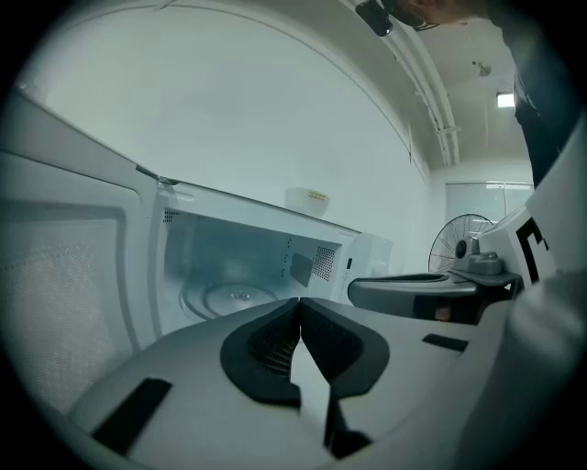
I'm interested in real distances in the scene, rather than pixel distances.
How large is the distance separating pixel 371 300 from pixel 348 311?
0.167 ft

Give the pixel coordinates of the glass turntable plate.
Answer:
[231, 297]

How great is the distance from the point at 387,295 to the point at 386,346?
6.9 cm

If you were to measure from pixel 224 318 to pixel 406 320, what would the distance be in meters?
0.11

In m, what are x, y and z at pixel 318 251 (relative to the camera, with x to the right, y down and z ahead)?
(0.052, 0.043, 0.305)

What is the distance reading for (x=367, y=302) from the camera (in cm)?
11.6

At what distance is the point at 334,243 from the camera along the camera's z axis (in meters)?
0.27

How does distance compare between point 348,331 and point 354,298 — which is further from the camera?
point 354,298

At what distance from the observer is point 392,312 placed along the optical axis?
0.323 feet

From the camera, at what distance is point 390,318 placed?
64 mm

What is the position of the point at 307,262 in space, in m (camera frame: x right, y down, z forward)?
(0.030, 0.073, 0.332)

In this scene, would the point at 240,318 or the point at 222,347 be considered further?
the point at 240,318

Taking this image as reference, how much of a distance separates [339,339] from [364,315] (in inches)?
0.83

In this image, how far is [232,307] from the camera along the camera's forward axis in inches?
10.13

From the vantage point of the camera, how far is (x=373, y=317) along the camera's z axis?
6.9 centimetres

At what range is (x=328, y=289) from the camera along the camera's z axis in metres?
0.26

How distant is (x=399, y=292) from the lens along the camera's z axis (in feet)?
0.31

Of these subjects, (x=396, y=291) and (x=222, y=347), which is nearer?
(x=222, y=347)
